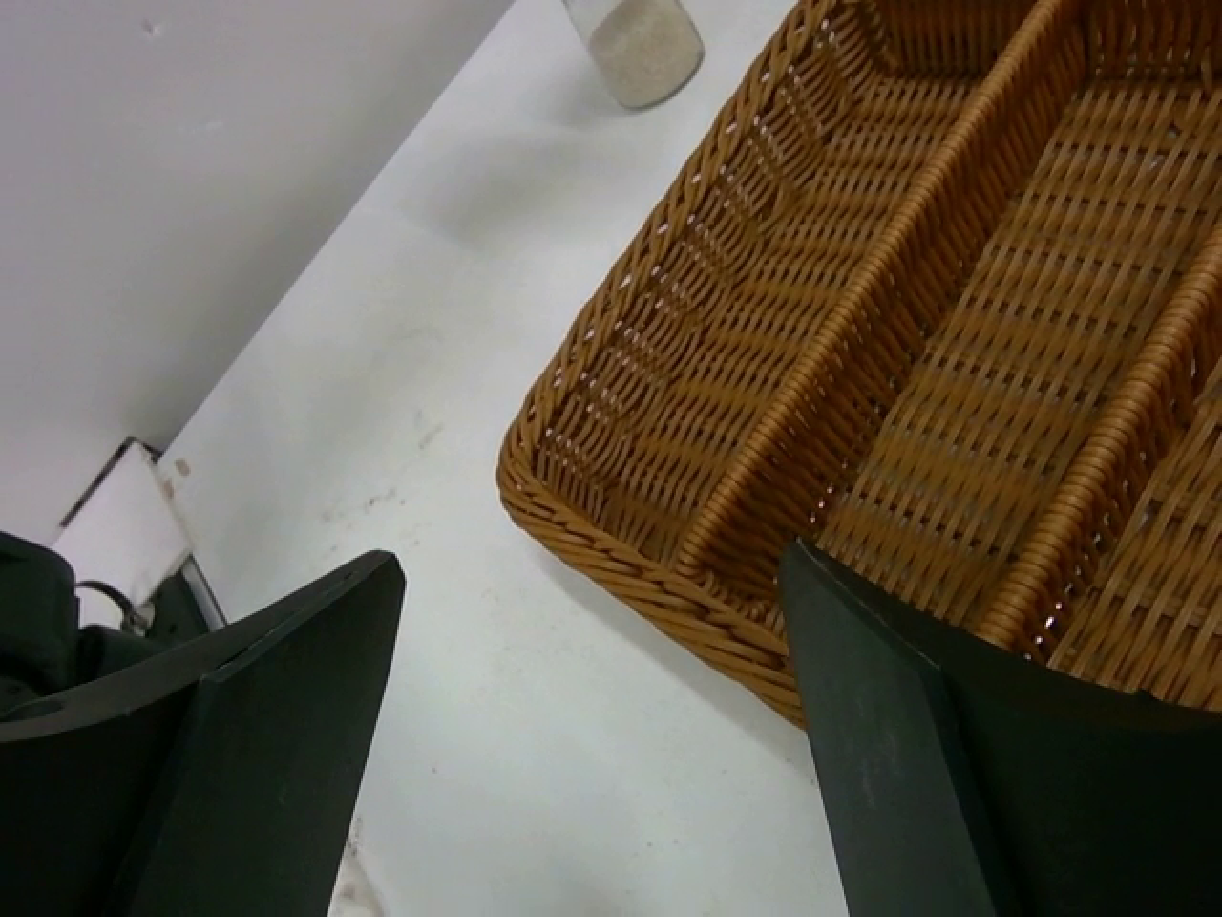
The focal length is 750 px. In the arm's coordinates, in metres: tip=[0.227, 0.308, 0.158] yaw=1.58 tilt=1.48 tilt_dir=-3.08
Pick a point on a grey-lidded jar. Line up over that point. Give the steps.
Grey-lidded jar: pixel (646, 48)
Spot straight below the gripper: (746, 671)
Offset right in the picture: about -0.021 m
Offset up in the picture: about 0.367 m
Picture right, in the arm's axes = (cos(yaw), sin(yaw)) = (cos(1.58), sin(1.58)) = (-0.009, 1.000)
Picture up, in the arm's axes = (-sin(yaw), cos(yaw)) = (-1.000, -0.009)
Move = offset right * picture right + offset up * picture up = -0.021 * (-0.009, 1.000) + 0.367 * (-1.000, -0.009) = (-0.367, -0.024) m
Target = tip + move = (0.227, 0.308) + (-0.367, -0.024) = (-0.140, 0.284) m
Length of the move = sqrt((-0.367)^2 + (-0.024)^2) = 0.368 m
Lined up before moving (within 0.02 m)? 0.368 >= 0.02, so no
